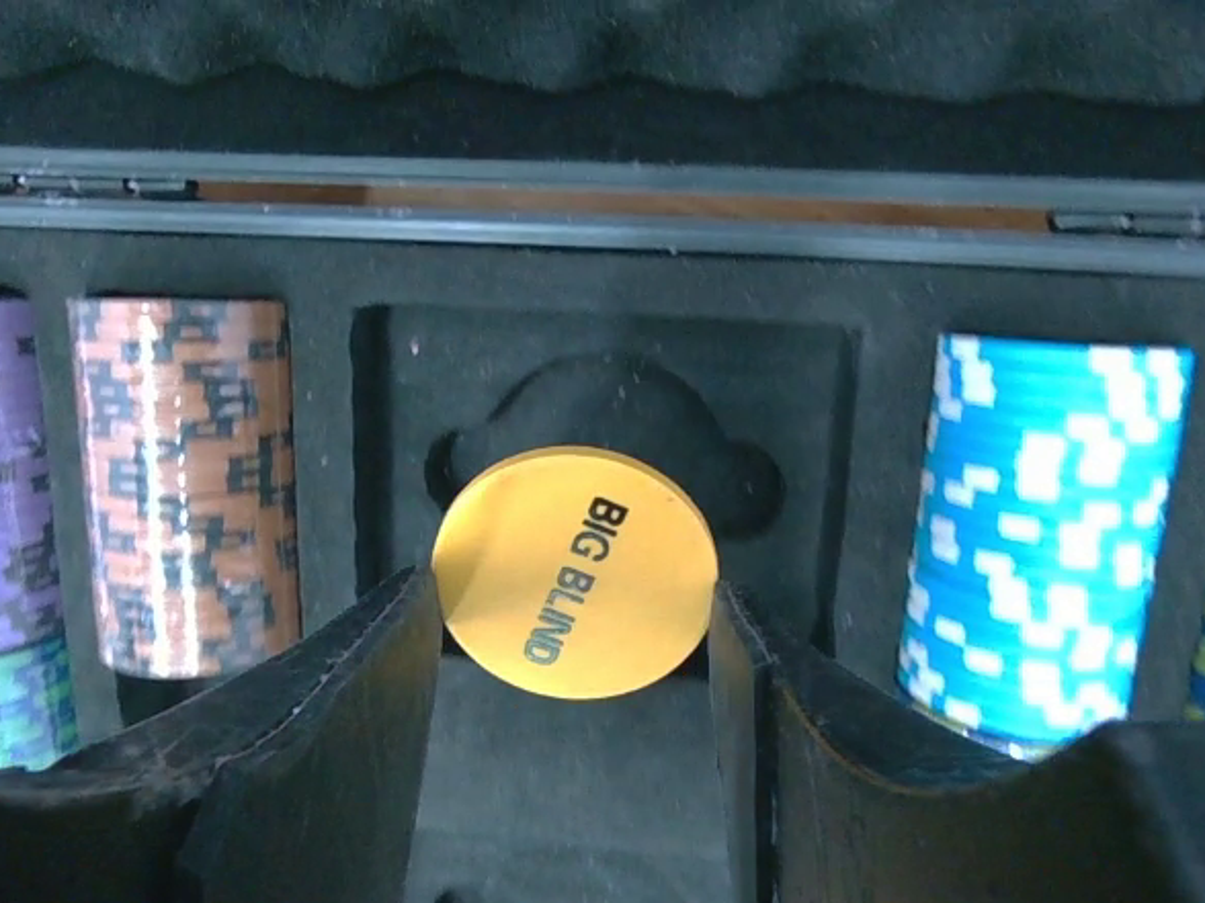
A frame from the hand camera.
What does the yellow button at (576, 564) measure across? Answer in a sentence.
The estimated width of the yellow button at (576, 564) is 1.8 inches.
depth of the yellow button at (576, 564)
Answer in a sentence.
From the lens, the yellow button at (576, 564) is about 5.7 inches away.
